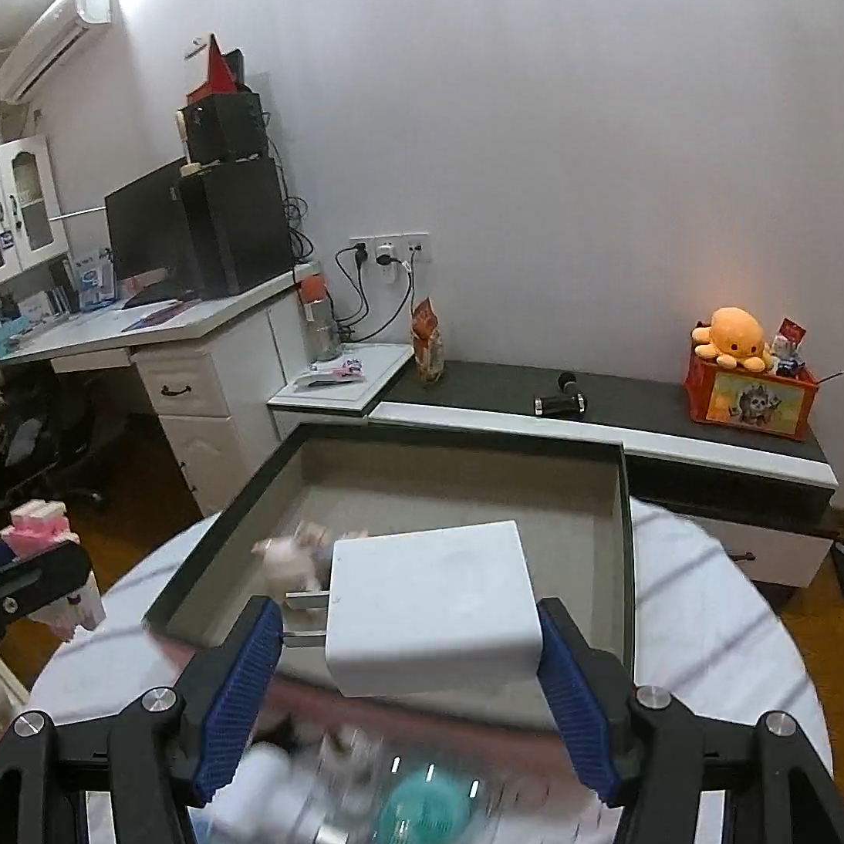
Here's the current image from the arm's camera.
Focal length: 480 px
<question>Distance, the orange box seen at 773,405 to the white block seen at 434,610? A rough figure will do.</question>
<answer>approximately 1170 millimeters</answer>
<question>Compared to 90 millimeters, is the white block seen at 434,610 wider?</question>
<answer>no</answer>
<question>Of the orange box seen at 773,405 and the white block seen at 434,610, which is a longer way from the camera?</question>
<answer>the orange box</answer>
